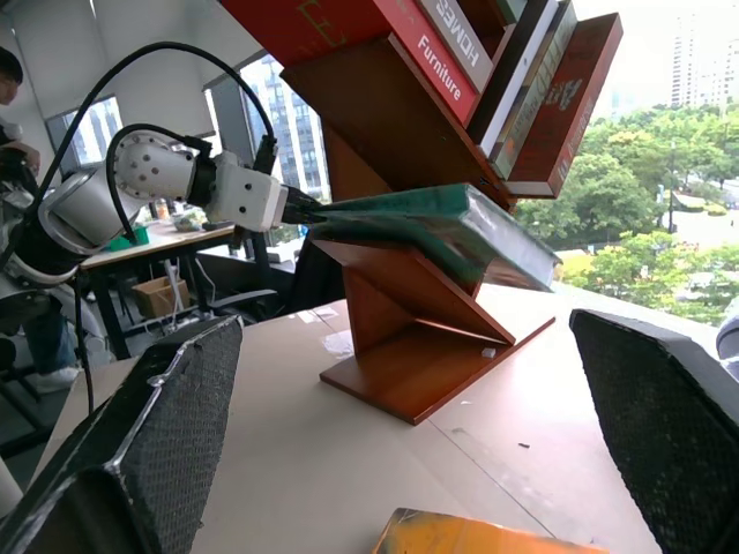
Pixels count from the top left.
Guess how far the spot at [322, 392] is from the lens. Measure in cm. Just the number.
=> 52.4
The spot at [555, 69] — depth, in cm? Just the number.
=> 45.4
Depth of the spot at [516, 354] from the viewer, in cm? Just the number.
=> 53.9
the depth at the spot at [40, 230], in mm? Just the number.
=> 388
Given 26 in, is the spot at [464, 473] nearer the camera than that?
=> Yes.
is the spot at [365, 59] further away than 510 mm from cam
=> No.
